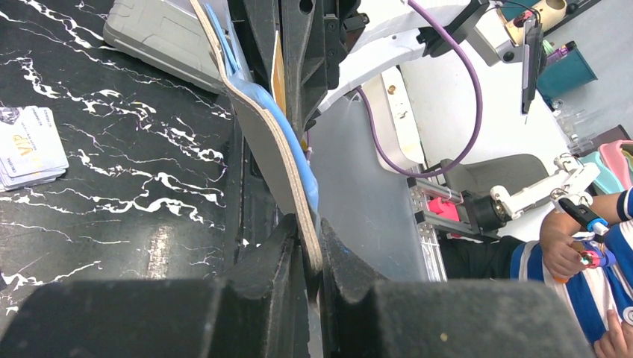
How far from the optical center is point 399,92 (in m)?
0.879

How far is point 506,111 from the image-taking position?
7.201ft

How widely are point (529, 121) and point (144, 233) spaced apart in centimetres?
241.5

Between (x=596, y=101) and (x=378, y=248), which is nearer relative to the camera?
(x=378, y=248)

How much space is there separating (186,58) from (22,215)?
1.066 ft

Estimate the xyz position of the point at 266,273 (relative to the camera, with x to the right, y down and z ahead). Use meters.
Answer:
(-0.011, 0.023, 0.080)

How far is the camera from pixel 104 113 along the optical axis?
0.458 meters

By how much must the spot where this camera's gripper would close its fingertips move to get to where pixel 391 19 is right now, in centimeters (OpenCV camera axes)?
(9.5, -20.4, 21.8)

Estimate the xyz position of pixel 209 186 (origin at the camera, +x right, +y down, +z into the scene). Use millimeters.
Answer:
(-162, 6, 518)

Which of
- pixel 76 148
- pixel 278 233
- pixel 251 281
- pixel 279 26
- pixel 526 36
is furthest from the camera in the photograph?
pixel 526 36

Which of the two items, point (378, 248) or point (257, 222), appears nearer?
point (257, 222)

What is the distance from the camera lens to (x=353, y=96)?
0.920 metres

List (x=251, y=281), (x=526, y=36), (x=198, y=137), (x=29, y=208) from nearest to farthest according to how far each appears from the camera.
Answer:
1. (x=251, y=281)
2. (x=29, y=208)
3. (x=198, y=137)
4. (x=526, y=36)

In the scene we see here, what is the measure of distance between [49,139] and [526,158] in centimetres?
234.0

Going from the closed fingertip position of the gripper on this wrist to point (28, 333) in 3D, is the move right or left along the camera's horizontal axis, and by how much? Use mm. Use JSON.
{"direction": "left", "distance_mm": 24}

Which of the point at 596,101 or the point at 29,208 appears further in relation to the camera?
the point at 596,101

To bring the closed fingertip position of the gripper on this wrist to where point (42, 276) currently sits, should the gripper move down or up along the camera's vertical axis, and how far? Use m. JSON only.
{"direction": "down", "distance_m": 0.084}

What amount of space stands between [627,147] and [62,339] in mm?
2430

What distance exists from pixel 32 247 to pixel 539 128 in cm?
252.1

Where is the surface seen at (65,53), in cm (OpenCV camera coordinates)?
(-35.3, -18.5, 45.8)

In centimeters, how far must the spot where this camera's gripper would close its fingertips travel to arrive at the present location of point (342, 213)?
54.6

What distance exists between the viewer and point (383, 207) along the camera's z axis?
793mm

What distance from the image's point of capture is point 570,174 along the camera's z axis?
82.9 centimetres

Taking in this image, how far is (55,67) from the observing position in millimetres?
442

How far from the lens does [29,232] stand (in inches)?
13.89

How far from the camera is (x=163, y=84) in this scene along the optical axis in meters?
0.541

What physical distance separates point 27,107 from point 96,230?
0.566ft
